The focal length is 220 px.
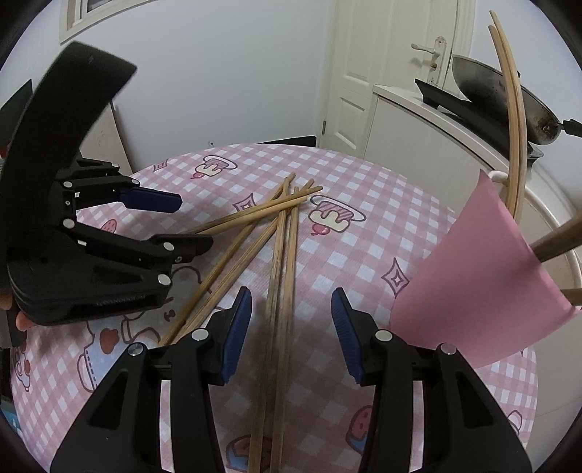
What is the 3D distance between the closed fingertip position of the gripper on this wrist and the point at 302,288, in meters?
0.023

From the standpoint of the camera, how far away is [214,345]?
70mm

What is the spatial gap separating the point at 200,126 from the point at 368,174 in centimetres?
137.6

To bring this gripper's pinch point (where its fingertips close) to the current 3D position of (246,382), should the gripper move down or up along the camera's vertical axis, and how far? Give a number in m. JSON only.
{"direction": "down", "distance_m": 0.047}

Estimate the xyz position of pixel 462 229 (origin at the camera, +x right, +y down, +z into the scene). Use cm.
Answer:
(7.4, -0.3, 7.6)

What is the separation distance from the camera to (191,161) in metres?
0.257

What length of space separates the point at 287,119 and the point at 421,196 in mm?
1466

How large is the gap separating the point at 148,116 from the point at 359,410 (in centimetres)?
156.5

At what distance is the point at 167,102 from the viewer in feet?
3.402

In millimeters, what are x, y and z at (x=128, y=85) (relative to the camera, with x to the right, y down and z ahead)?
(-953, -890, 828)

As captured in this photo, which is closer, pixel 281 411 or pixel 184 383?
pixel 184 383

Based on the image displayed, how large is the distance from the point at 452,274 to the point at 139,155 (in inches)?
65.25

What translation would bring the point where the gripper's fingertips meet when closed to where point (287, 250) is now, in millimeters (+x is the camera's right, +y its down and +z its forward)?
(-3, -26, 40)

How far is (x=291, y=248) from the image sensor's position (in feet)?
0.557

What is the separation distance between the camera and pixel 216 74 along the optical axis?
103.8 centimetres

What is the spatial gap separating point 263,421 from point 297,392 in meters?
0.026

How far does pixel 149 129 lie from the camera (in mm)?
1106

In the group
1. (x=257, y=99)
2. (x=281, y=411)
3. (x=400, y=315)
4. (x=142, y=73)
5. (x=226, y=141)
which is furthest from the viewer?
(x=226, y=141)

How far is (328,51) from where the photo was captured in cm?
108.5

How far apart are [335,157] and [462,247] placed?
22.4 centimetres

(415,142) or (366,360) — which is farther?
(415,142)

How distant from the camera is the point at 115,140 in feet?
2.952

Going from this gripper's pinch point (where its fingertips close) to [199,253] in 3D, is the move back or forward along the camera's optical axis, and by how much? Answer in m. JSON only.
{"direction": "forward", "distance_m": 0.027}

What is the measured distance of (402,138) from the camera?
38.0 centimetres

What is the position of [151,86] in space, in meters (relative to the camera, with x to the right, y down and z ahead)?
(-0.819, -0.887, 0.913)

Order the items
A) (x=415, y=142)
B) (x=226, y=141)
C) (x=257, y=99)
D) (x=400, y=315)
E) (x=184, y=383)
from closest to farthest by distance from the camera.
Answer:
(x=184, y=383) < (x=400, y=315) < (x=415, y=142) < (x=257, y=99) < (x=226, y=141)

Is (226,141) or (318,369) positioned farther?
(226,141)
